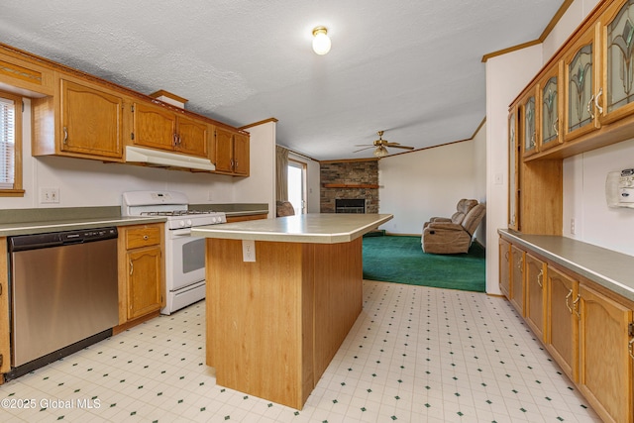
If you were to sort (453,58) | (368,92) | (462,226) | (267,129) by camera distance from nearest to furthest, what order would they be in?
1. (453,58)
2. (368,92)
3. (267,129)
4. (462,226)

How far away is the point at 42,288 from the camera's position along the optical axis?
1.73 meters

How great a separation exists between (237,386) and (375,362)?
86cm

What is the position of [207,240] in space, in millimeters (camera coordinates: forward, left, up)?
(1528, 606, -159)

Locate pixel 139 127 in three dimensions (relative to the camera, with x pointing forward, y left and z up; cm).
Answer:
(264, 170, 81)

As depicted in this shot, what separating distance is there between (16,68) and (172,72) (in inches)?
42.0

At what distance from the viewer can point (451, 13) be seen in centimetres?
216

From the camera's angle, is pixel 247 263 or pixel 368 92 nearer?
pixel 247 263

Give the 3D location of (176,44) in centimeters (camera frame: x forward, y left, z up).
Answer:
(219, 111, 133)

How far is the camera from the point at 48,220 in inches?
87.4

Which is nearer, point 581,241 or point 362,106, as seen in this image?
point 581,241

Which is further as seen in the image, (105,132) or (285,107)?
(285,107)

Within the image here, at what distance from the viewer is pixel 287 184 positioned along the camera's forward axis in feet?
20.4

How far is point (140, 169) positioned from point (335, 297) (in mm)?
2574

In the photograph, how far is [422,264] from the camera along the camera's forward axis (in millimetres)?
4453

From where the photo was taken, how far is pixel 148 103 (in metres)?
2.73

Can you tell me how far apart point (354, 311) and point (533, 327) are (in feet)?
4.18

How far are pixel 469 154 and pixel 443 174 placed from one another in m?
0.78

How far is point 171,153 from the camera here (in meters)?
2.98

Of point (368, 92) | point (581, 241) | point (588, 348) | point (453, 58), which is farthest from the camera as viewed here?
point (368, 92)

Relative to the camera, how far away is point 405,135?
6023 millimetres

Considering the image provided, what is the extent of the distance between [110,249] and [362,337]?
203cm

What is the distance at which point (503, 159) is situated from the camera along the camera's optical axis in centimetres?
295
